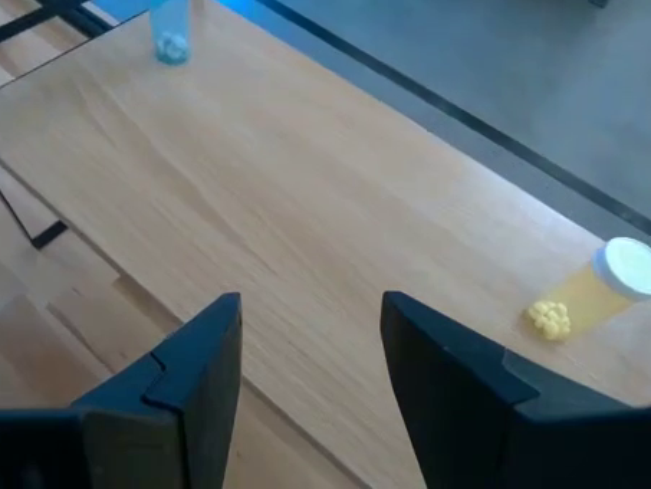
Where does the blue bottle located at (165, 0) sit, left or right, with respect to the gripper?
left
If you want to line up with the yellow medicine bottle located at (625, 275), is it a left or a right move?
right
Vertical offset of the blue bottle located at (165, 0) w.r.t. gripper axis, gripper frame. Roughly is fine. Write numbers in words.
up nine centimetres
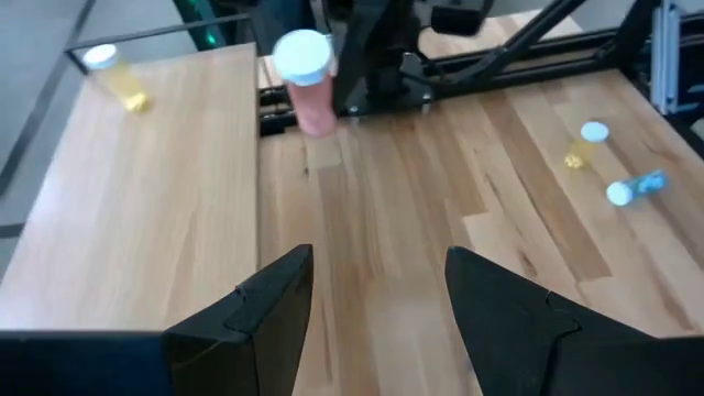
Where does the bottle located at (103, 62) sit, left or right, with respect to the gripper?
left
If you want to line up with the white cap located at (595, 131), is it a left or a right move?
right
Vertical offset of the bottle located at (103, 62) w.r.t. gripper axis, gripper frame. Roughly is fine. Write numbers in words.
up six centimetres
